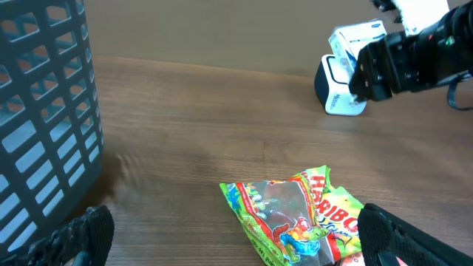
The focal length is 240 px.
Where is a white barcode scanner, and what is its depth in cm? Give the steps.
Position in the image: (335, 97)
Edges: (319, 66), (351, 115)
Size in the image = sqrt((351 - 319)^2 + (115 - 66)^2) = 59 px
True size: about 12.9 cm
Depth = focal length * true size / size in the image = 240 * 12.9 / 59 = 52.5 cm
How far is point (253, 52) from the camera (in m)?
0.602
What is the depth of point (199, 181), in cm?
33.8
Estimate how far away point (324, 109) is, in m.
0.511
